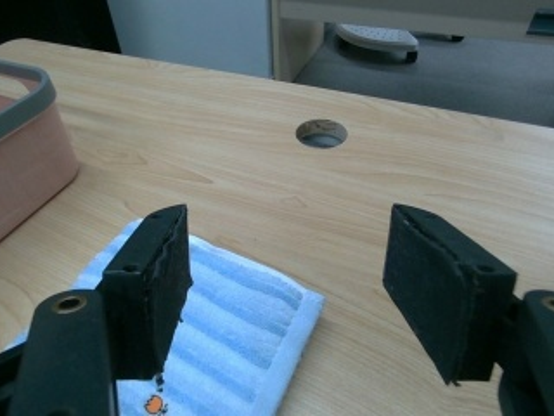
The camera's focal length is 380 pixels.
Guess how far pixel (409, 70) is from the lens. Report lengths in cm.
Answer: 166.9
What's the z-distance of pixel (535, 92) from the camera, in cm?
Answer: 150.6
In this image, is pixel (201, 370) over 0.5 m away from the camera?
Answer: No
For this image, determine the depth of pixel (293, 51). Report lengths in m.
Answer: 1.558
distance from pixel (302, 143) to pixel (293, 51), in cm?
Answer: 133.8
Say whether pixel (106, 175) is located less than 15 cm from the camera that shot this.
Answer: No
